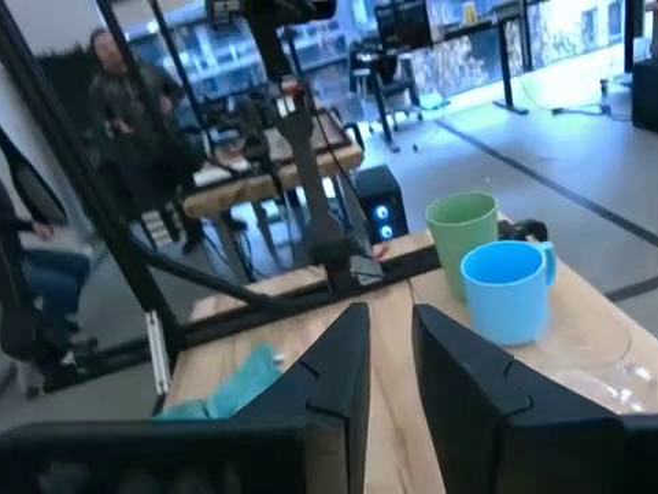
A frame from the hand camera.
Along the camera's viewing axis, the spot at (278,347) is eighty-four centimetres out.
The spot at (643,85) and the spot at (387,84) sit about two hundred thirty-two centimetres from each other.
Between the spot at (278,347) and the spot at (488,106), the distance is four hundred eighty-five centimetres.
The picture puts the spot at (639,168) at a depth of two hundred ninety centimetres.
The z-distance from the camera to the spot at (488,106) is four hundred ninety-three centimetres.
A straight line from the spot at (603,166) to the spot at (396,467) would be three hundred twenty-five centimetres long.
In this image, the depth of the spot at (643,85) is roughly three hundred twenty-eight centimetres.
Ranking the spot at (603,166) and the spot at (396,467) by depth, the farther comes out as the spot at (603,166).
